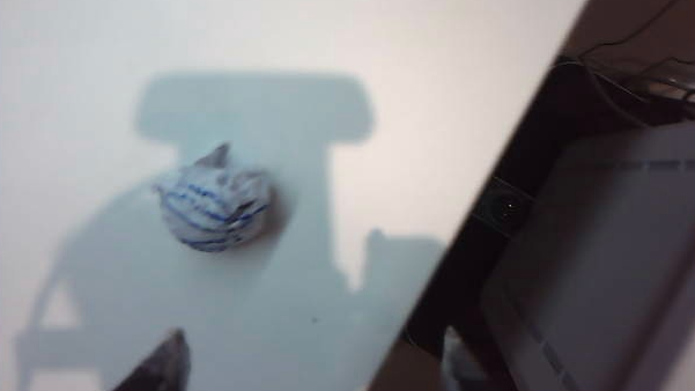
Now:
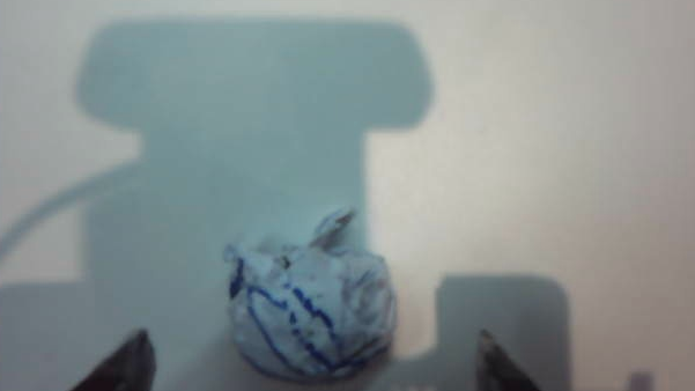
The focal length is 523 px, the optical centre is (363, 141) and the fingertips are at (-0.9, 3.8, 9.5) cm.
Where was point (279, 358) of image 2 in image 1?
[193, 226]
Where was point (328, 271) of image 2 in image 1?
[209, 172]
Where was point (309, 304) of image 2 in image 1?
[199, 190]
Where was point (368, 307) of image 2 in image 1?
[240, 186]
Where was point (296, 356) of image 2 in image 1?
[202, 221]
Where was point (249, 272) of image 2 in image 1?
[165, 189]
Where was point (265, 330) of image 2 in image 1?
[180, 213]
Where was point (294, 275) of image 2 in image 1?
[188, 179]
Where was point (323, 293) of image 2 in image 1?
[205, 182]
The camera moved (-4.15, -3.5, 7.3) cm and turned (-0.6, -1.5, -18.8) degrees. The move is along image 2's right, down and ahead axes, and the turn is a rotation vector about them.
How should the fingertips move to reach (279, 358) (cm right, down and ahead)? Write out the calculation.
Same point in image 1: (193, 226)
Lens distortion: small
With the camera's turn undone = (193, 226) rotated by (0.6, 1.5, 18.8) degrees = (191, 163)
Disparity in y = 163 - 358 = -195 px
Pixels from centre = 163 - 141 = 22 px
Depth = (focal length * move down - pixels from centre * move ahead) / disparity = (523 * (-3.5) - 22 * 7.3) / (-195) = (-1830.5 - 160.6) / (-195) = -1991.1 / (-195) = 10.2 cm
Right of the camera = (x - centre x) * depth / focal length = (279 - 363) * 10.2 / 523 = -1.6 cm
Down from the camera = (y - centre y) * depth / focal length = (358 - 141) * 10.2 / 523 = 4.2 cm
From the fingertips = (right, down, depth) - fingertips = (-1.6, 4.2, 10.2) - (-0.9, 3.8, 9.5) = (-0.7, 0.4, 0.7) cm
Is that point where the fingertips would close? yes
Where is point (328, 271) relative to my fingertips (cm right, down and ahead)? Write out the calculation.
Same point in image 1: (209, 172)
Lens distortion: small
With the camera's turn undone = (209, 172) rotated by (0.6, 1.5, 18.8) degrees = (223, 118)
Disparity in y = 118 - 271 = -153 px
Pixels from centre = 118 - 141 = -23 px
Depth = (focal length * move down - pixels from centre * move ahead) / disparity = (523 * (-3.5) - (-23) * 7.3) / (-153) = (-1830.5 - (-167.9)) / (-153) = -1662.6 / (-153) = 10.9 cm
Right of the camera = (x - centre x) * depth / focal length = (328 - 363) * 10.9 / 523 = -0.7 cm
Down from the camera = (y - centre y) * depth / focal length = (271 - 141) * 10.9 / 523 = 2.7 cm
From the fingertips = (right, down, depth) - fingertips = (-0.7, 2.7, 10.9) - (-0.9, 3.8, 9.5) = (0.2, -1.1, 1.4) cm
Is that point where the fingertips would close? no
